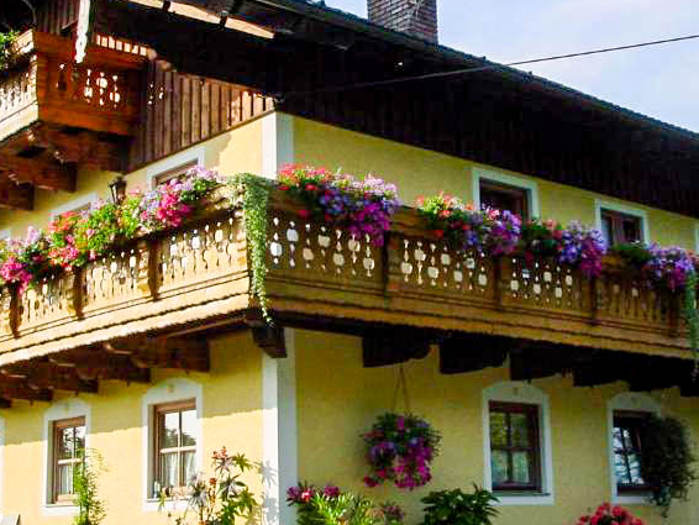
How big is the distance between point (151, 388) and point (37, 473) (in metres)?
3.28

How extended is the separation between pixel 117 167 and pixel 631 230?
7.73 meters

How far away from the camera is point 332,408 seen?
1426 cm

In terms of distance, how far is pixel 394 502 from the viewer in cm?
1458

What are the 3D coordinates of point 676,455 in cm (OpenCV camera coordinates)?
(459, 271, 1772)

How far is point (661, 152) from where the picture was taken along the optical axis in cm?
1909

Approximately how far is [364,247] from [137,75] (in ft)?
17.1

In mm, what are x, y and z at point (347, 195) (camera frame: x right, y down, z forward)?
(-19, -676, 12682)

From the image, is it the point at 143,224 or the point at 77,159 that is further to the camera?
the point at 77,159

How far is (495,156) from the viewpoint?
16.9 meters

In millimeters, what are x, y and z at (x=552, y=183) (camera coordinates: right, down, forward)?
(2849, -1110, 17567)

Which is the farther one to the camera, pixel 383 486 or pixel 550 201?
pixel 550 201

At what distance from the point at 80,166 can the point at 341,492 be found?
21.4 ft

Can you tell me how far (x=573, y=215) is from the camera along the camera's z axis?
1777 cm

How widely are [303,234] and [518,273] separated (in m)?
3.18

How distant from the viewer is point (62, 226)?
48.0 feet

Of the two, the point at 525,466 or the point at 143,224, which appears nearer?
the point at 143,224

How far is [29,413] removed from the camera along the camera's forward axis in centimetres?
1855

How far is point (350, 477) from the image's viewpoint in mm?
14240

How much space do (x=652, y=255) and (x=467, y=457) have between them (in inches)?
138

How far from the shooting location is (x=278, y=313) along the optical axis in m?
12.5
